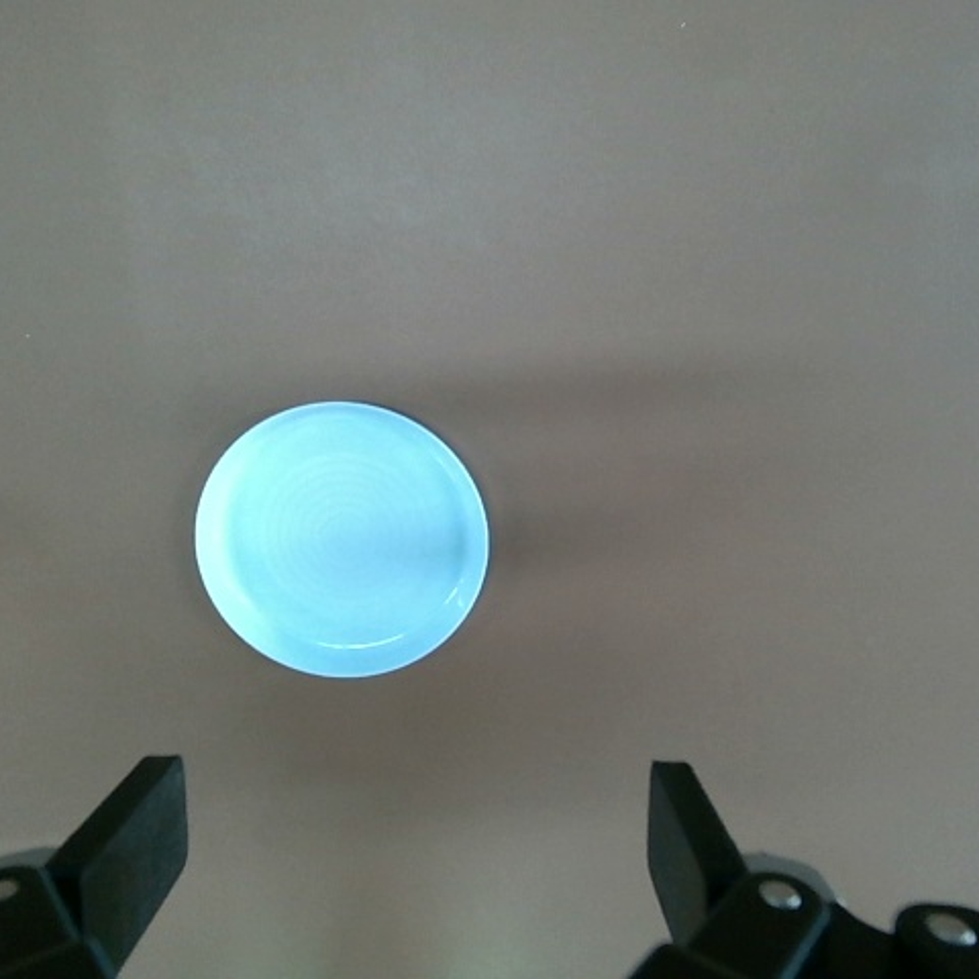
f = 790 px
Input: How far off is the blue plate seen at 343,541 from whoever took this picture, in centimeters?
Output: Close to 51.1 cm.
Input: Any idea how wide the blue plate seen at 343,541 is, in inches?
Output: Close to 7.3 in.
